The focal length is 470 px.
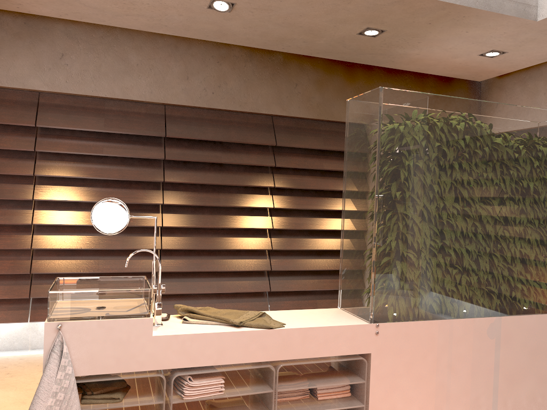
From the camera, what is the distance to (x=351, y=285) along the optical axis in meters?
2.59

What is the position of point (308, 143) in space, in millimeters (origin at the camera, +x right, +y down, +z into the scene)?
(326, -574, 4408)

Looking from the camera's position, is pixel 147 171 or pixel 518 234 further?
pixel 147 171

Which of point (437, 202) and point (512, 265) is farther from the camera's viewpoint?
point (512, 265)

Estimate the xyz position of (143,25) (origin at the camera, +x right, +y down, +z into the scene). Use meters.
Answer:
(-0.99, -1.36, 3.61)

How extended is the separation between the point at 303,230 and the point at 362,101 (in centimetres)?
211

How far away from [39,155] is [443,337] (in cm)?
320

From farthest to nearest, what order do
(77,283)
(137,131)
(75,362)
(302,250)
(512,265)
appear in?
(302,250) > (137,131) > (512,265) > (77,283) > (75,362)

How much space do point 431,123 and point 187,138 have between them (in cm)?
219

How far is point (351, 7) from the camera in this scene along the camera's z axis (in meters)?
3.11

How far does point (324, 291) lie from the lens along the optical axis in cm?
457

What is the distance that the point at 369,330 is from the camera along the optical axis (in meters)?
2.40

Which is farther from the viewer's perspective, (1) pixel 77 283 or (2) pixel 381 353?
(2) pixel 381 353

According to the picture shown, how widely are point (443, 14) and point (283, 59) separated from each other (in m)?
1.59

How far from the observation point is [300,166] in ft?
14.3

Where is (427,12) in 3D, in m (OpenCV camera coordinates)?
(1.02, -1.28, 3.13)

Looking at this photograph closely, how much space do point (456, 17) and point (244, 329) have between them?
98.7 inches

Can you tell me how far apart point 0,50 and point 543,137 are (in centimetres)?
383

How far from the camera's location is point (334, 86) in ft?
14.9

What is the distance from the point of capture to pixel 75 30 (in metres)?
3.78

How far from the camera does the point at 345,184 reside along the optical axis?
8.84 feet

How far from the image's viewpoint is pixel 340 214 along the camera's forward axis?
4.60m

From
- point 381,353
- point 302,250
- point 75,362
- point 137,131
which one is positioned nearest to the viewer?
point 75,362
